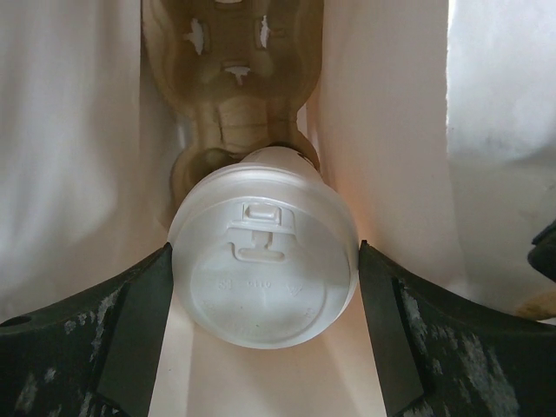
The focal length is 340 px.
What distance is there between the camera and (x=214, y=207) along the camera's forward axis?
13.3 centimetres

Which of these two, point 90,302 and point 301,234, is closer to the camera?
point 90,302

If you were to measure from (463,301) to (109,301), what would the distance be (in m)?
0.092

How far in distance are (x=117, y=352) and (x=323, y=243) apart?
0.080 meters

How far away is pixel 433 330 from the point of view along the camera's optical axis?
77 mm

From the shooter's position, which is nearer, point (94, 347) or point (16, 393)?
point (16, 393)

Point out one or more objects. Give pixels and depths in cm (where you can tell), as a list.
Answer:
- carrier (233, 78)
- cup (263, 252): 14.0 cm

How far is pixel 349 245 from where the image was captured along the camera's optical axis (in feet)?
0.460

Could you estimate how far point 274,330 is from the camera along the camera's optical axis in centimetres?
15.5

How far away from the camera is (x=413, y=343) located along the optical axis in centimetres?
8.9

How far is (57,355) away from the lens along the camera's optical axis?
6.9cm

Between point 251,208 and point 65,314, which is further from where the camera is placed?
point 251,208

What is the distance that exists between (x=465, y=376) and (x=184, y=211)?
0.367 ft

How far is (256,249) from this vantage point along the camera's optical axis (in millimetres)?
139

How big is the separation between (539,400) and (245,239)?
0.103 meters

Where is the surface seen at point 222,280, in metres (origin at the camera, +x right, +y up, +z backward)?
(-0.024, -0.030, -0.145)

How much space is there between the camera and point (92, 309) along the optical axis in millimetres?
83

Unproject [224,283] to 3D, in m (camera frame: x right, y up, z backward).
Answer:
(-0.024, -0.031, -0.146)
